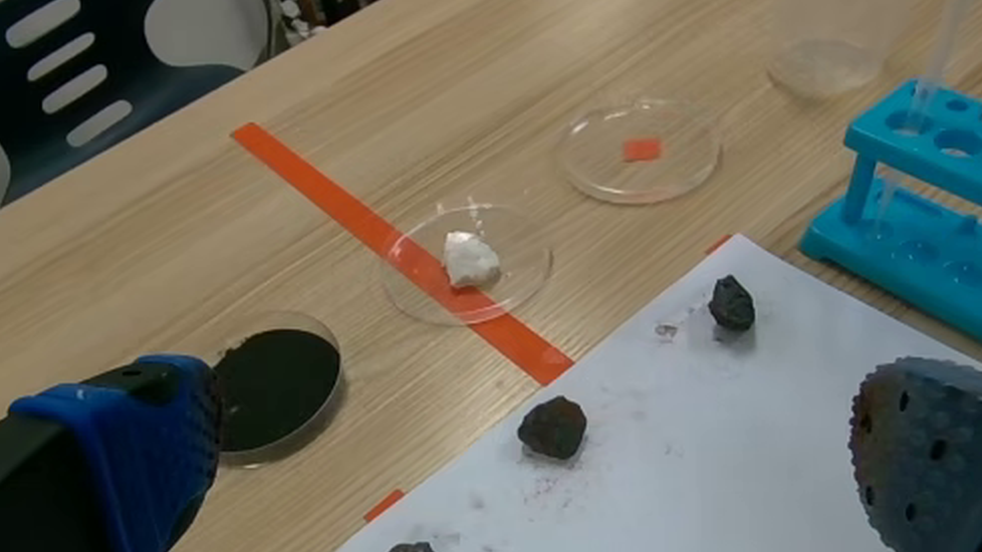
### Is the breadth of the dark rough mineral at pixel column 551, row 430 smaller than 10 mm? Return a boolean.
false

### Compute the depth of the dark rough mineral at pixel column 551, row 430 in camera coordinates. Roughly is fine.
33 cm

